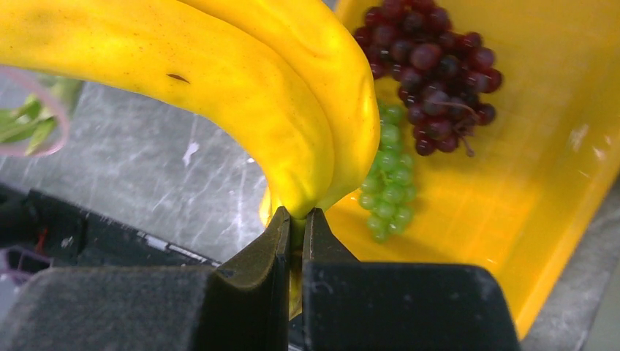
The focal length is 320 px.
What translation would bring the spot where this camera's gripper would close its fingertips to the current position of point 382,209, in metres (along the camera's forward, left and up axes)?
(0.148, -0.069, -0.014)

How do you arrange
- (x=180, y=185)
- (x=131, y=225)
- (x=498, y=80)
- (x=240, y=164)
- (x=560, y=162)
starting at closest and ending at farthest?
1. (x=498, y=80)
2. (x=560, y=162)
3. (x=240, y=164)
4. (x=180, y=185)
5. (x=131, y=225)

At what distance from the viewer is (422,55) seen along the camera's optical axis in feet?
0.83

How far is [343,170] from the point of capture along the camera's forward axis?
0.438ft

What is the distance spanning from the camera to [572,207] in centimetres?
23.9

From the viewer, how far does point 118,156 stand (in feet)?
1.39

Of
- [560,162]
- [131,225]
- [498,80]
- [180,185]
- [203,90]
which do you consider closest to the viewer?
[203,90]

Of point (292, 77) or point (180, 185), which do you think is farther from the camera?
point (180, 185)

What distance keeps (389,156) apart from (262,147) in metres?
0.19

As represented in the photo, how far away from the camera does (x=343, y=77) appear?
0.397 ft

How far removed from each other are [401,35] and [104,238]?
1.492 ft

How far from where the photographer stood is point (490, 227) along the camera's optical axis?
30.5 centimetres

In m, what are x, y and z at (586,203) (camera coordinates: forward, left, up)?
(0.233, -0.201, -0.022)

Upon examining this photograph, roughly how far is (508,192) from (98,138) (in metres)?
0.50

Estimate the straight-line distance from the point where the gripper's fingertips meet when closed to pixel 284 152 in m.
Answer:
0.04

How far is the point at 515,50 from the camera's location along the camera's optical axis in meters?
0.29

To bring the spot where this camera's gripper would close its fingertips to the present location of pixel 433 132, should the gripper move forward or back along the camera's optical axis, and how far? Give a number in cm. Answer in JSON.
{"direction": "forward", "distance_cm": 11.1}

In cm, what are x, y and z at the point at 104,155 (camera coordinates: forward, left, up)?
(43.0, 28.9, 2.6)

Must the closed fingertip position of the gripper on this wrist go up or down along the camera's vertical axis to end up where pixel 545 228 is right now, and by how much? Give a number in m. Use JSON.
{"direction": "down", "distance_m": 0.027}

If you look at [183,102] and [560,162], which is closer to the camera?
[183,102]

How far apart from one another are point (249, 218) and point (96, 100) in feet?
0.89

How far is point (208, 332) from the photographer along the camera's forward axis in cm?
3.4

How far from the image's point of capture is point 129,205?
0.42 m

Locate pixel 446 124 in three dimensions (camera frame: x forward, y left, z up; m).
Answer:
(0.256, -0.106, 0.040)

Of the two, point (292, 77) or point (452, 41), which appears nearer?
point (292, 77)

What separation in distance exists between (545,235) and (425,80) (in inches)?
6.33

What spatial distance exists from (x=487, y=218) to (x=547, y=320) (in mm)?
113
